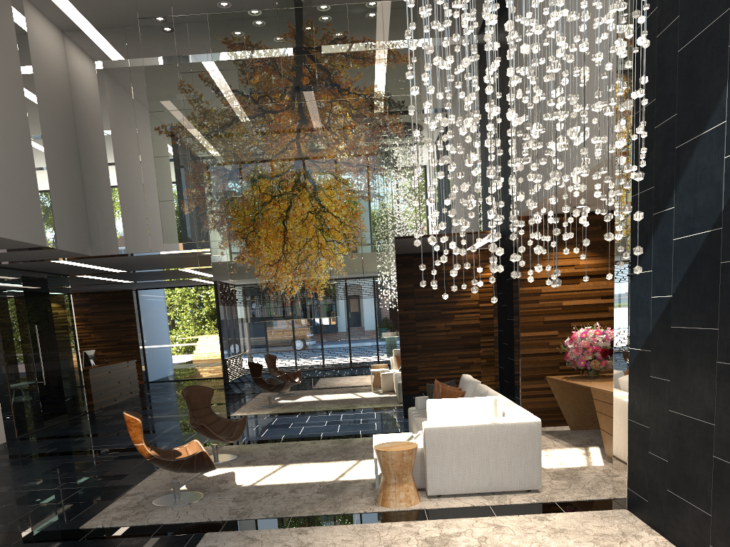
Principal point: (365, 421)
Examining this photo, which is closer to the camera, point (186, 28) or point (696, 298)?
point (696, 298)

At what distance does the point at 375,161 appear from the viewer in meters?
8.24

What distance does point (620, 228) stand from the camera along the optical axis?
3195mm

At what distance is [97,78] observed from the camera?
8.94 m

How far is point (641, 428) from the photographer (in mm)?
4607

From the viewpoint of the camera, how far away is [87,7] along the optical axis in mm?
8216

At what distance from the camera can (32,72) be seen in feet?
26.0

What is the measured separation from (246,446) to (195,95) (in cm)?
470

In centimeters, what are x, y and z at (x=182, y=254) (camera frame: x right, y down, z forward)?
(-294, -269, 992)

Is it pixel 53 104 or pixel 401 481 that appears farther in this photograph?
pixel 53 104

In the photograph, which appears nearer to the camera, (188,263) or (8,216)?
(8,216)

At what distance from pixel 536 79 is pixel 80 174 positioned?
815 cm

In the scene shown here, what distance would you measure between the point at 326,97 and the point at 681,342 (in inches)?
243

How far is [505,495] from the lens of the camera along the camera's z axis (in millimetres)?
5508

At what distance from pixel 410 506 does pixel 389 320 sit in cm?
476

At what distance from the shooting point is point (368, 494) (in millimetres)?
5783

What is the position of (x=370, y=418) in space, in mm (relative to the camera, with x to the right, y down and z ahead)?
(85, -42, 9789)

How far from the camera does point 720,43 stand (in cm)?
333

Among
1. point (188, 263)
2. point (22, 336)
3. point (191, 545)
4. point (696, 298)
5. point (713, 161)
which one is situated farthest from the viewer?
point (188, 263)

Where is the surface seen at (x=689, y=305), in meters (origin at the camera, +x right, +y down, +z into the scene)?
(2.01, -0.72, 3.81)

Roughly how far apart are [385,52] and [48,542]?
7117 millimetres

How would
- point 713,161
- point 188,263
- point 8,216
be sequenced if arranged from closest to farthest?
point 713,161, point 8,216, point 188,263

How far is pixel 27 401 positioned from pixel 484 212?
8196 millimetres
